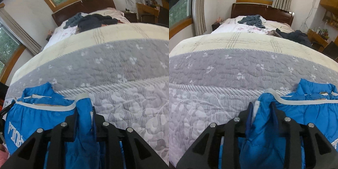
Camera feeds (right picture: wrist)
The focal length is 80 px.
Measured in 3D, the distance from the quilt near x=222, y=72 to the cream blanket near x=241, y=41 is 171 mm.
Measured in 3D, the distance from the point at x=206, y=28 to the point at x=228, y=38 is 1754 mm.
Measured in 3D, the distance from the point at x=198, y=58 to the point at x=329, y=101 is 390 mm.
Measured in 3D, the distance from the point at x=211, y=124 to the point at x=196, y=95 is 113 mm.
